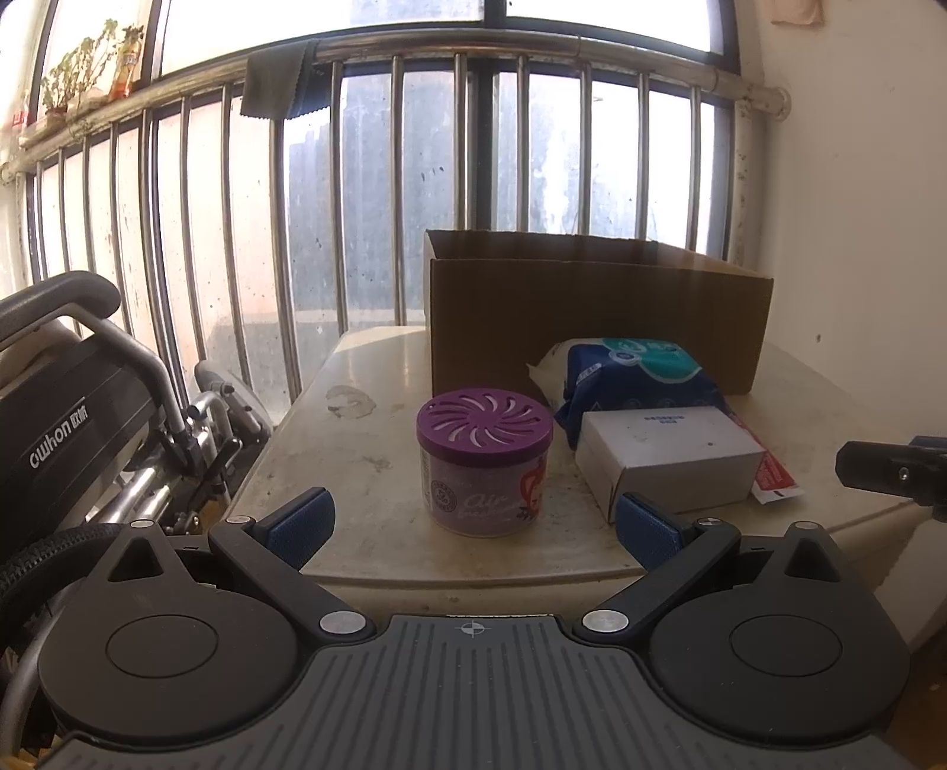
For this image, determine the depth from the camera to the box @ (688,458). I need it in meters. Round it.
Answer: Close to 0.21 meters.
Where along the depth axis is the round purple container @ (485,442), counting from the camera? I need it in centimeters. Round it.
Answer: 19 centimeters from the camera.
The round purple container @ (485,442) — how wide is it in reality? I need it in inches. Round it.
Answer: Around 2 inches across.
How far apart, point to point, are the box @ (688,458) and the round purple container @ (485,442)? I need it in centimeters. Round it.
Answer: About 10 centimeters apart.
